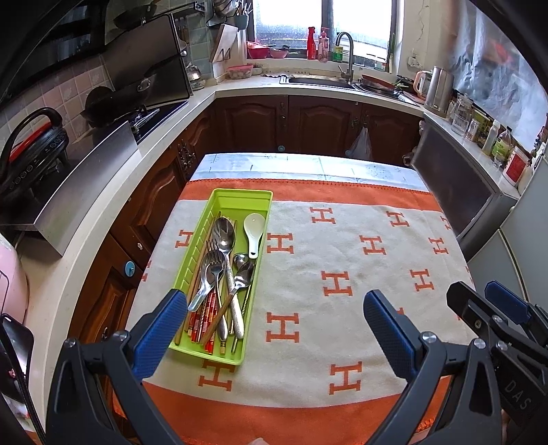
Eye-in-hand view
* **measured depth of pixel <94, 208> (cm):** 31.3
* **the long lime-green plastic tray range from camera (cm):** 42.2
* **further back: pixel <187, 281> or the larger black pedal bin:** Not visible
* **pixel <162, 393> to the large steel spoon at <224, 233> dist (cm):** 28.5
